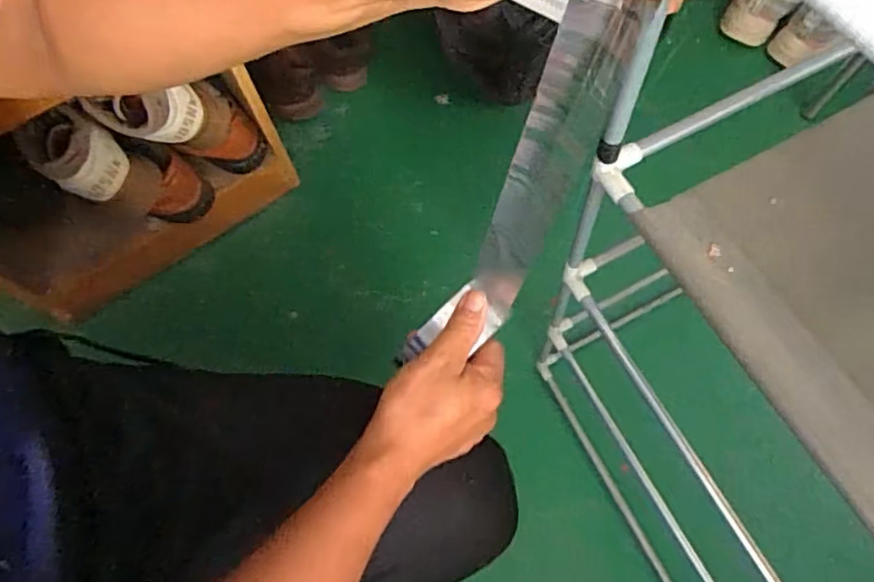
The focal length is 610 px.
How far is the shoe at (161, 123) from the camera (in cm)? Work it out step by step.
Opposite edges: (78, 101), (262, 162)
Physical size parallel to the image plane ≈ 24.7 cm
Size in the image = √((262 − 78)² + (162 − 101)²) = 194 px
Depth = focal length × physical size / size in the image = 610 × 24.7 / 194 = 77.7 cm
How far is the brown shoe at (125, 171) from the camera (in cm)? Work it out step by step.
Opposite edges: (18, 128), (210, 209)
Physical size parallel to the image plane ≈ 26.1 cm
Size in the image = √((210 − 18)² + (209 − 128)²) = 208 px
Depth = focal length × physical size / size in the image = 610 × 26.1 / 208 = 76.5 cm
